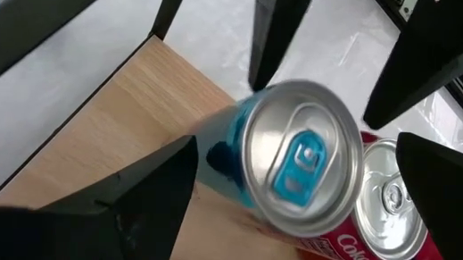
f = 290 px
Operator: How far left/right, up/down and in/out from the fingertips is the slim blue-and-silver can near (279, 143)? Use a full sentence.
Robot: The arm brings its fingertips to the slim blue-and-silver can near (279, 143) by translating the gripper 1 cm to the left, 1 cm up and 1 cm back.
